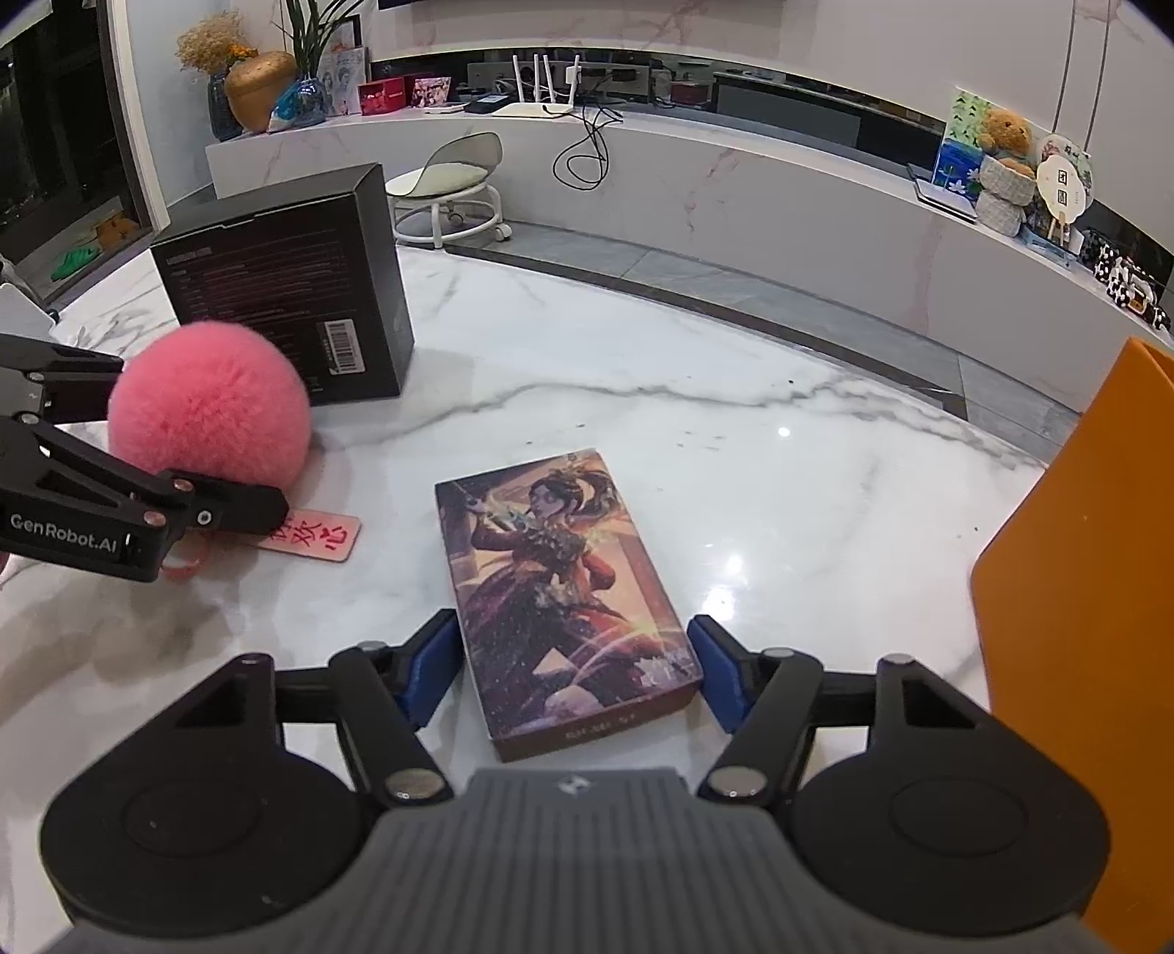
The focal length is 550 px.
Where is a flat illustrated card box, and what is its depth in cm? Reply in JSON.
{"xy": [557, 595], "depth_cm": 13.2}
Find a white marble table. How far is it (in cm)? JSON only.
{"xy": [660, 382], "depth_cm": 25.0}
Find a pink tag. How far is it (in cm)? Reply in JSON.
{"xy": [312, 535], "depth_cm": 18.9}
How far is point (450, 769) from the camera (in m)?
0.135
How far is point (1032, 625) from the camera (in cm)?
13.0
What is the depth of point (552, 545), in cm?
14.2
